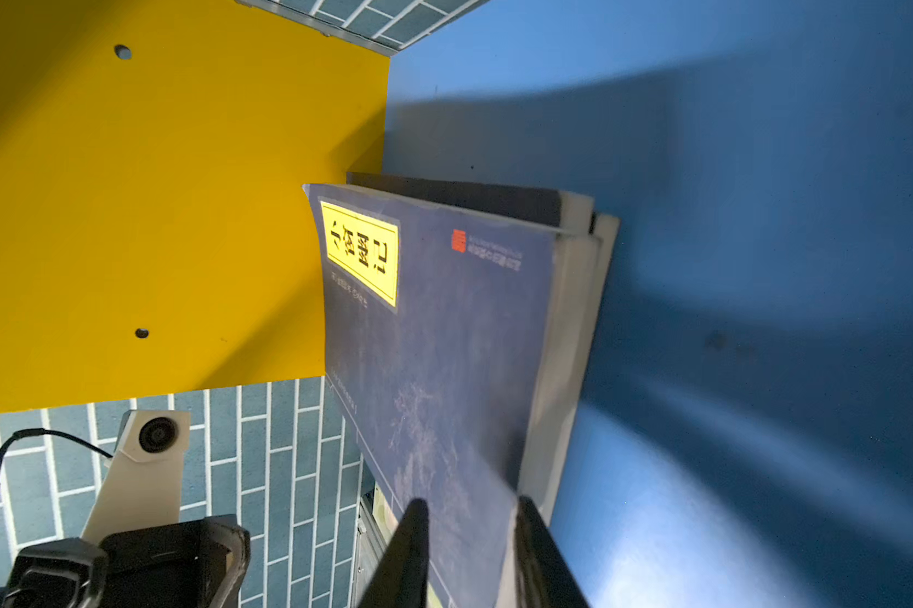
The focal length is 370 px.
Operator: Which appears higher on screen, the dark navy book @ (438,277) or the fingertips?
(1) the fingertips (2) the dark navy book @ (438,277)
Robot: 2
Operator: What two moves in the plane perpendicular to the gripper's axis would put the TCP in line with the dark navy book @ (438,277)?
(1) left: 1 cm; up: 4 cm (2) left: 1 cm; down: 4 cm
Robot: 1
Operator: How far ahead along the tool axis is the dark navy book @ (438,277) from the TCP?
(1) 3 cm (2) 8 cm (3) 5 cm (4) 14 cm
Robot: 3
